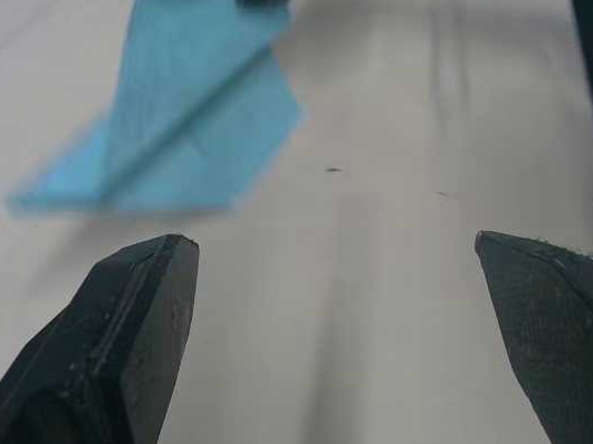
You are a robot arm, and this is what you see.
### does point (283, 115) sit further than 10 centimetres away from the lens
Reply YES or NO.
YES

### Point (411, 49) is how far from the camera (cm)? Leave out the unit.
28.8

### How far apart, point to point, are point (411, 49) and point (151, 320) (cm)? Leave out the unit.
27.4

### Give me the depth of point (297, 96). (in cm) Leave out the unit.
25.2

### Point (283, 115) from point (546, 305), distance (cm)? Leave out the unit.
18.7

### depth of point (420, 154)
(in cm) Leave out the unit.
23.9

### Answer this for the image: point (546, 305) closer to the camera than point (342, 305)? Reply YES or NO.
YES

